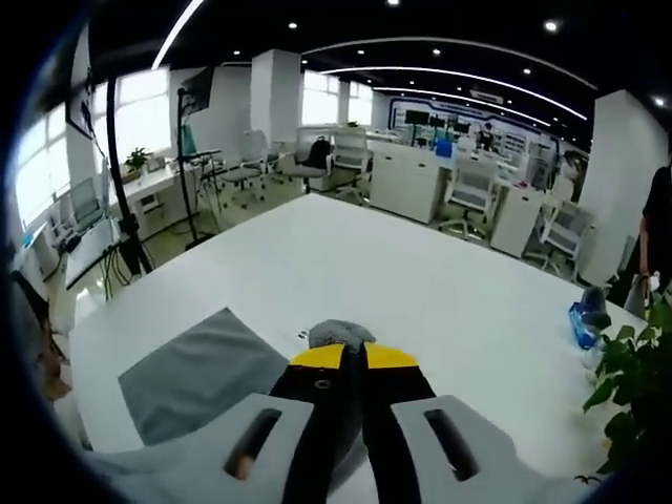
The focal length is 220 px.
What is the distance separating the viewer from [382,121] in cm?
629.8

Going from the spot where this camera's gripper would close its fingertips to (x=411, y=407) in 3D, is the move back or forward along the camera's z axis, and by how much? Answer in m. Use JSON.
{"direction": "back", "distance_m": 0.072}

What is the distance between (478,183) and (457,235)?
2.091 ft

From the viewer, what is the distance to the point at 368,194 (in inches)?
124.75

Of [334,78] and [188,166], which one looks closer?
[188,166]

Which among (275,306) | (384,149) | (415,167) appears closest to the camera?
(275,306)

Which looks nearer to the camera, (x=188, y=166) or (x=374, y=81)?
(x=188, y=166)

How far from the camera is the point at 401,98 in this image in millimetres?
5994

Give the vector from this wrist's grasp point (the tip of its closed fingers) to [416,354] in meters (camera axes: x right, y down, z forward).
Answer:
(0.114, 0.144, 0.233)

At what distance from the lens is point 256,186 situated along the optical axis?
3288 mm

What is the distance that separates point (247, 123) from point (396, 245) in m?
4.890

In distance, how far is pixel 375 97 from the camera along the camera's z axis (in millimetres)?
5791

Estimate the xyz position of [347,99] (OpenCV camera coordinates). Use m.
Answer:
(-0.029, -4.355, 5.578)

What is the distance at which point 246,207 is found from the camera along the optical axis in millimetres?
2591

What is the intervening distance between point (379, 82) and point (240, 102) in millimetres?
4447

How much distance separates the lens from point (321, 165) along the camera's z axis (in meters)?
2.473

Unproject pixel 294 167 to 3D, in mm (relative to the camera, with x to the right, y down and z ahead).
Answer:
(-662, -973, 2587)

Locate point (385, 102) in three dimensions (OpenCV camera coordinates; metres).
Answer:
(1.242, -4.713, 6.140)

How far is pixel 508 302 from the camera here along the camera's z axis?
0.465 m

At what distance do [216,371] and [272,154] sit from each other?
3.540 m

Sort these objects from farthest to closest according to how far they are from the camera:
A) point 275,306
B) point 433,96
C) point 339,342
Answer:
point 433,96, point 275,306, point 339,342

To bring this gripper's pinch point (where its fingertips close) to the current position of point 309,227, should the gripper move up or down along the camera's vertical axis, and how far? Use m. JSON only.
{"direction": "up", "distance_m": 0.118}

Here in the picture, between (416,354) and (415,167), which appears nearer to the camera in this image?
(416,354)

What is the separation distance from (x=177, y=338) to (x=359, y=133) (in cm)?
267.8

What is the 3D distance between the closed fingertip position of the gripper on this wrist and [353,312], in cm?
32.7

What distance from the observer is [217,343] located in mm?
339

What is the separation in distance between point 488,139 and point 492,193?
3.705 meters
